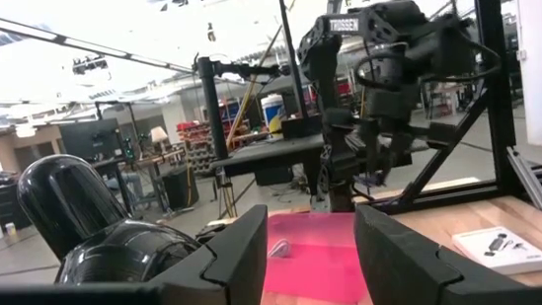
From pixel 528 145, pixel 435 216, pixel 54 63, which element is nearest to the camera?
pixel 435 216

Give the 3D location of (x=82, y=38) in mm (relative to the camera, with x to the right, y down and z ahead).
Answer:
(-2243, -1361, 3907)

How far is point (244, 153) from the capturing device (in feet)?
4.245

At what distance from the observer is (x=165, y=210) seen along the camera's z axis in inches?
148.58

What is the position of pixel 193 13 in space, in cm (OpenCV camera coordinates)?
(-98.5, -178.4, 418.6)

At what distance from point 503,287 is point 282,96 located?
1.522 m

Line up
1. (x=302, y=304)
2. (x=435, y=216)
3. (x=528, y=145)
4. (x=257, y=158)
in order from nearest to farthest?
1. (x=302, y=304)
2. (x=435, y=216)
3. (x=257, y=158)
4. (x=528, y=145)

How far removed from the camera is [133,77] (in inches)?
183.83

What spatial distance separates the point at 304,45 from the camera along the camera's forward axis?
69.2 centimetres

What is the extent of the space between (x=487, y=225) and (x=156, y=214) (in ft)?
11.927

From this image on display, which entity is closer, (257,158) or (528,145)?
(257,158)

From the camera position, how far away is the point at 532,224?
0.526 metres

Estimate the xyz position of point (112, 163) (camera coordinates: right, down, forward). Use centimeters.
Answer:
(-179.7, 12.6, 367.3)

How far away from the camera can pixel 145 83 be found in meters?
4.731

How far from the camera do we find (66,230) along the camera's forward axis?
246 millimetres

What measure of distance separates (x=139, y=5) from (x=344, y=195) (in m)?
4.098

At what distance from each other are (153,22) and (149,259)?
4.483 metres

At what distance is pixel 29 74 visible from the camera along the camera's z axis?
4.305m

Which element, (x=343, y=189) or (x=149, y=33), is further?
(x=149, y=33)

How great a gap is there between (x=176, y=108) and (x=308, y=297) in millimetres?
4490

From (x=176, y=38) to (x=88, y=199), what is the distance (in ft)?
14.660

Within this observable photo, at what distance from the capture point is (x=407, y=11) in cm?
43.3

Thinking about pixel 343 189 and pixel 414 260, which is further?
pixel 343 189
